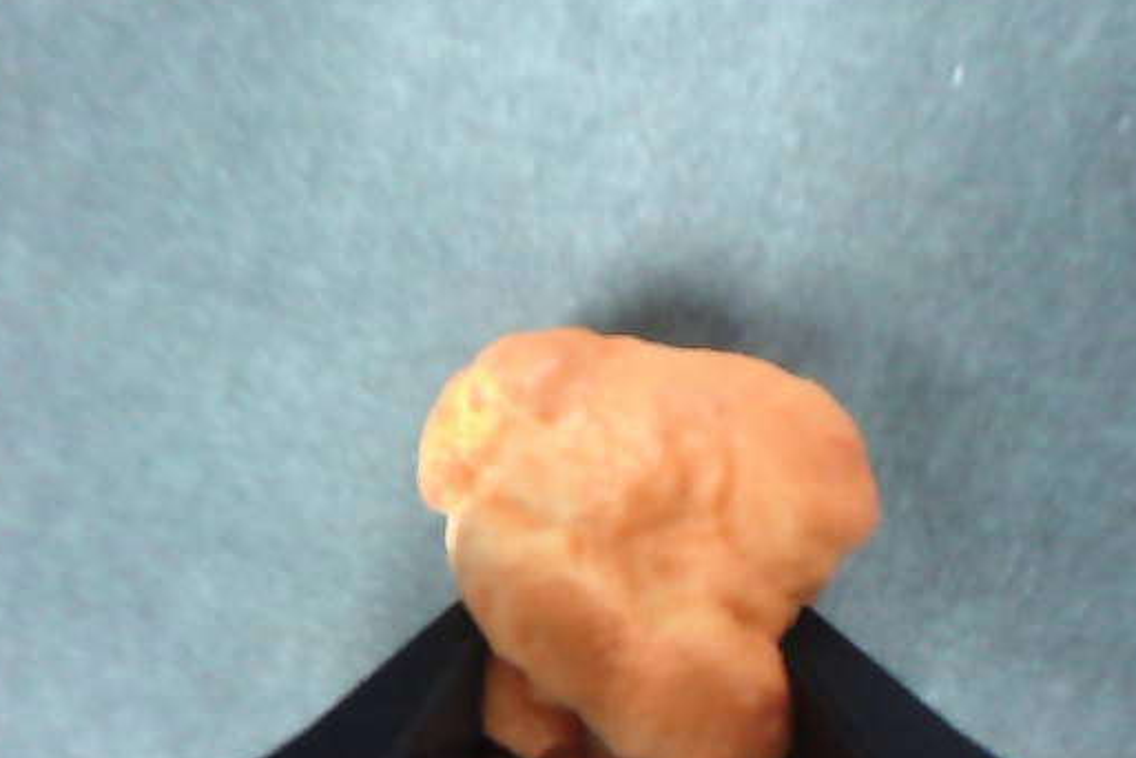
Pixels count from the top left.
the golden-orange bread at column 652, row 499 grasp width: 2 inches
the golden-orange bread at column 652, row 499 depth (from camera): 4 inches
